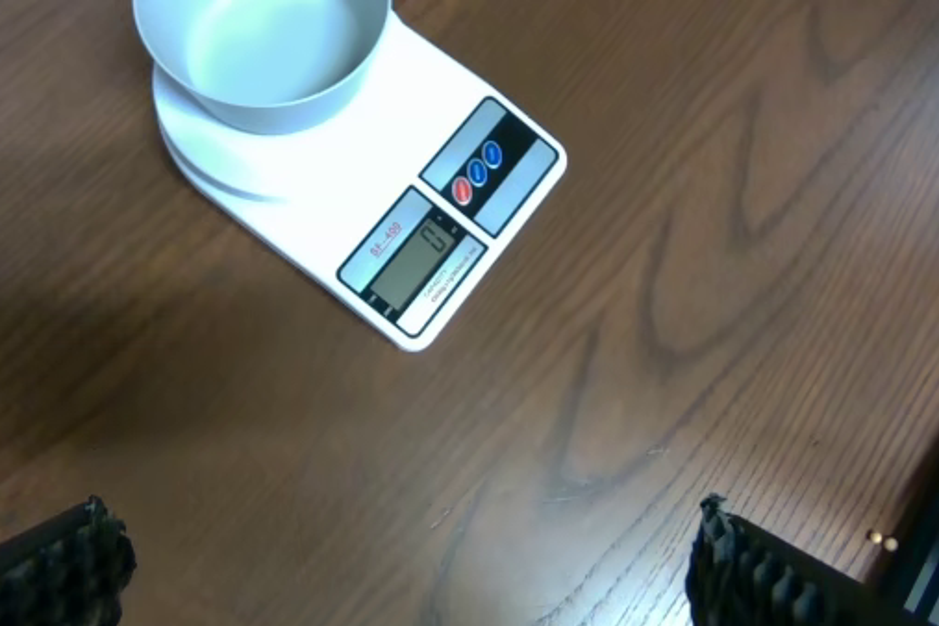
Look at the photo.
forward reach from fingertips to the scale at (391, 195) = 25.9 centimeters
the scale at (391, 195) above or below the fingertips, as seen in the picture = Above
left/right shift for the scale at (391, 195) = Left by 1.3 centimeters
